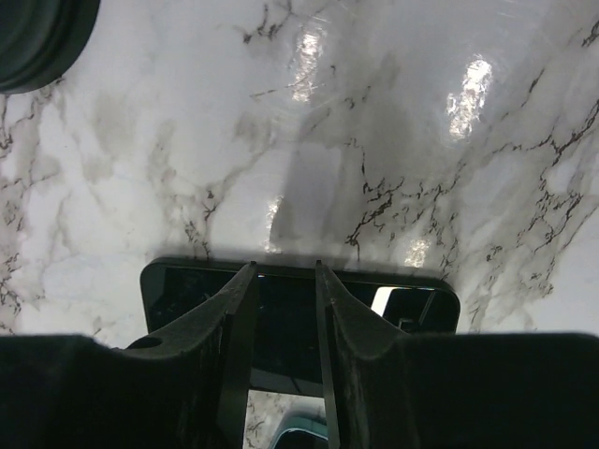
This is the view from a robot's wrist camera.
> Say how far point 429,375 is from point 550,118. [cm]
14.1 cm
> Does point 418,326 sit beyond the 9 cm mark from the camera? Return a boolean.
true
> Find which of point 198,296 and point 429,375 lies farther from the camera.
point 198,296
